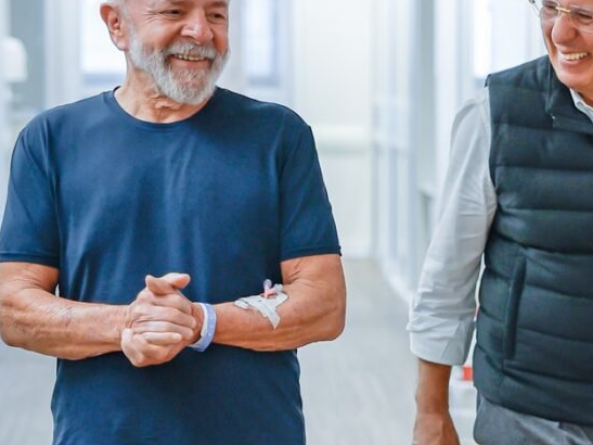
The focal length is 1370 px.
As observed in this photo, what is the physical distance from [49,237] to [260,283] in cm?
35

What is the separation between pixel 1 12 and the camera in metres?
11.1

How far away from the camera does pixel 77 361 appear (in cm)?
220

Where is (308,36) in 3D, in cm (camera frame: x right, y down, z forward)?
(11, -166, 1221)

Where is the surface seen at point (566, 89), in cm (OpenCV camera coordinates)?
(47, -23, 236)

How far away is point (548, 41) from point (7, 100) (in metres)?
9.13

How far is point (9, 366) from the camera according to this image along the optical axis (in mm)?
7722

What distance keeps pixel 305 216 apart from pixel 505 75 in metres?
0.49

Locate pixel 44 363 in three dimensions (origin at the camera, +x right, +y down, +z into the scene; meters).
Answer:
(-1.42, 0.79, 7.81)

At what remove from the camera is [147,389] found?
7.08ft

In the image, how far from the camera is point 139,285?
84.8 inches

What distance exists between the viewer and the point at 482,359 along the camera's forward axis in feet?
8.16

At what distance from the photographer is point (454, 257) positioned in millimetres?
2451

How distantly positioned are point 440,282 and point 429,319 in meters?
0.07

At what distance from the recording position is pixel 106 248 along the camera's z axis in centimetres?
217

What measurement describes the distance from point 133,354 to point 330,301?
0.35 meters

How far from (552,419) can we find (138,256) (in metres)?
0.77

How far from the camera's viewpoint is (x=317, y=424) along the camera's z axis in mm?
6372
